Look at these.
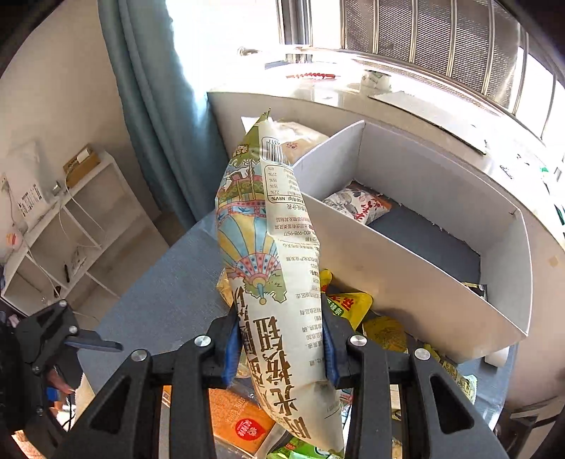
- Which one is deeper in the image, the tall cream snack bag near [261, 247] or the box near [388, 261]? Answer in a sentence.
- Of the box near [388, 261] and the tall cream snack bag near [261, 247], the one farther from the camera is the box.
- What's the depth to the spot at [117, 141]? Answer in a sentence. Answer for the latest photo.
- The spot at [117, 141] appears at a camera distance of 26.3 in.
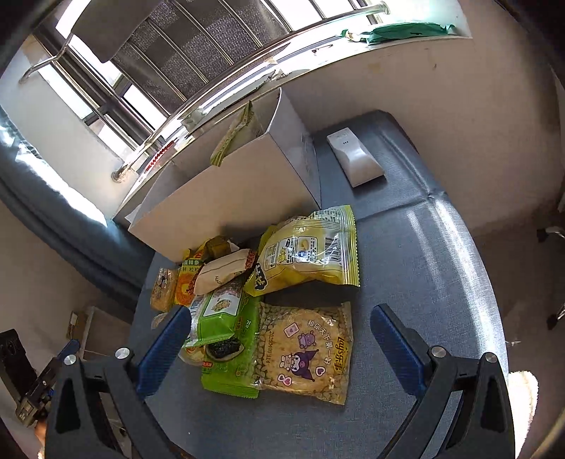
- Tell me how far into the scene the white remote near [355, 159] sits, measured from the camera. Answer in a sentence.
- The picture puts the white remote near [355, 159] at a depth of 9.5 in.
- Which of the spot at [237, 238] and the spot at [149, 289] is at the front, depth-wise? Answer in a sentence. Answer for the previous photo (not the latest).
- From the camera's viewpoint, the closer of the spot at [237, 238] and the spot at [149, 289] is the spot at [237, 238].
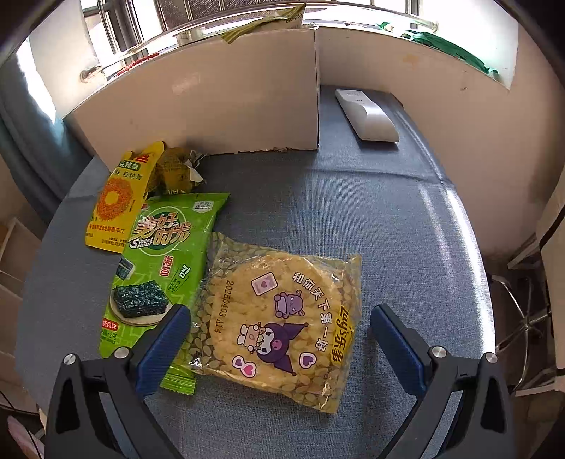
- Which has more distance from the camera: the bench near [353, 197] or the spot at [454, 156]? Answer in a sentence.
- Of the pair the spot at [454, 156] and the bench near [353, 197], the one farther out is the spot at [454, 156].
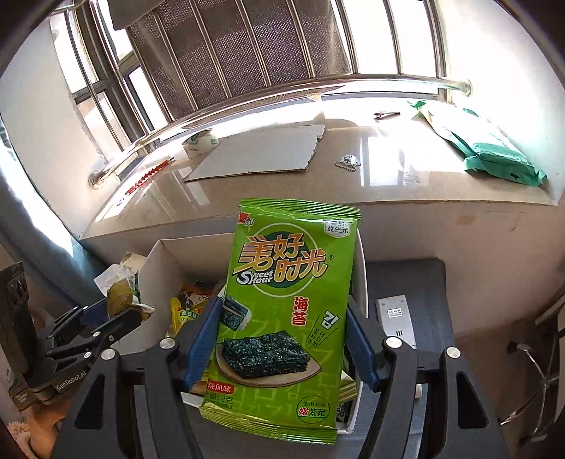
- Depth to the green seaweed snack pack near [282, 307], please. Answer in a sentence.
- From the viewpoint of this photo, the green seaweed snack pack near [282, 307] is 4.1 in away.
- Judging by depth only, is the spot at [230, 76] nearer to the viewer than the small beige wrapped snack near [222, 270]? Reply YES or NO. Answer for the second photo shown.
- NO
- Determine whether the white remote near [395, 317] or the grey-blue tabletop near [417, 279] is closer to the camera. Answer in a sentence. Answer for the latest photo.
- Comparing the white remote near [395, 317] with the grey-blue tabletop near [417, 279], the nearer to the camera is the white remote.
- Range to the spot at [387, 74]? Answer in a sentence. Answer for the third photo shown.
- The z-distance from the camera to the spot at [387, 74] is 10.4 in.
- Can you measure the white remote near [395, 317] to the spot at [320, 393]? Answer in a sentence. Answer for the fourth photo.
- The Euclidean distance from the white remote near [395, 317] to the spot at [320, 393] measures 8.1 in.
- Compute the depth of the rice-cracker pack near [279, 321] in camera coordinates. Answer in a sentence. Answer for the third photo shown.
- From the lens, the rice-cracker pack near [279, 321] is about 4.1 in away.
